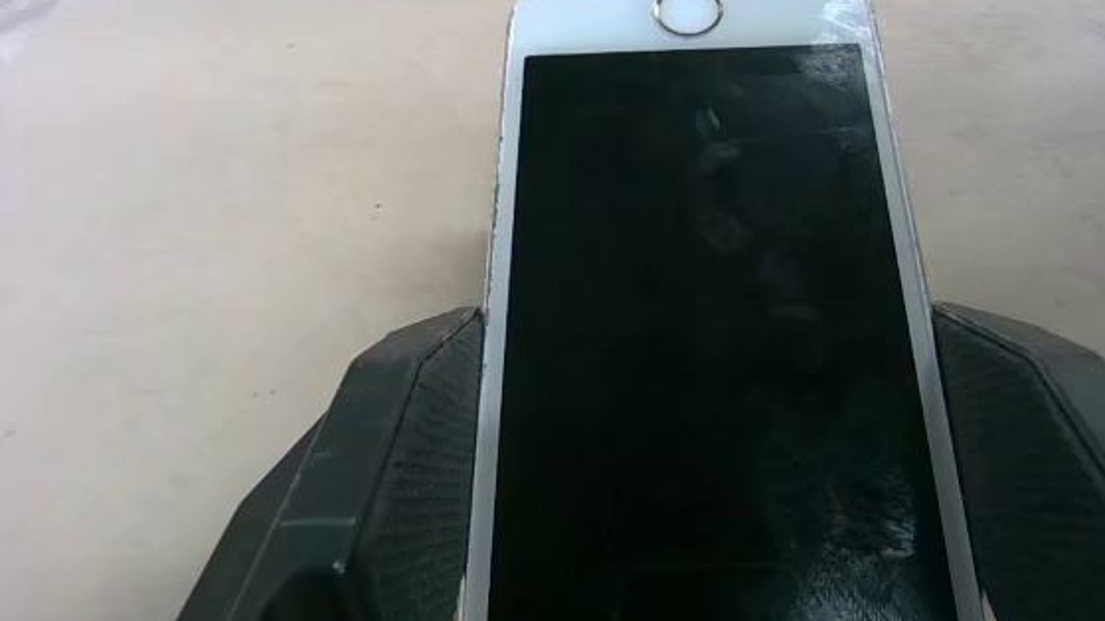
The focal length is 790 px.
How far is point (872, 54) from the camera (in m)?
0.116
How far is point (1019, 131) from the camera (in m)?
0.139
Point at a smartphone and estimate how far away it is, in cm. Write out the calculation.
Location: (692, 354)
Edge pixels: (483, 370), (939, 370)
Size in pixels = 939 - 483 = 456 px
Real size ≈ 5.5 cm
Depth = focal length · real size / size in pixels = 790 · 5.5 / 456 = 9.5 cm
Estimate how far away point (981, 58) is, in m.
0.151
